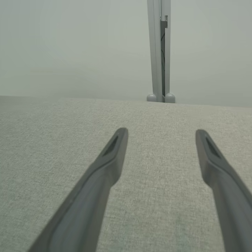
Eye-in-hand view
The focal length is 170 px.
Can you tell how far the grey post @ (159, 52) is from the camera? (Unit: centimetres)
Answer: about 54.7 centimetres
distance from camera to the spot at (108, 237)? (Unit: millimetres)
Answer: about 149 millimetres
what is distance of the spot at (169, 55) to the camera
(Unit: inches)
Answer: about 21.5 inches
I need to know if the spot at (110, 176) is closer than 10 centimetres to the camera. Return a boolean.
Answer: true
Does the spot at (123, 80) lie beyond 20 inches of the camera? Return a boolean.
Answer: true
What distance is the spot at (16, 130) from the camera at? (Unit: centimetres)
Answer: about 31.3 centimetres
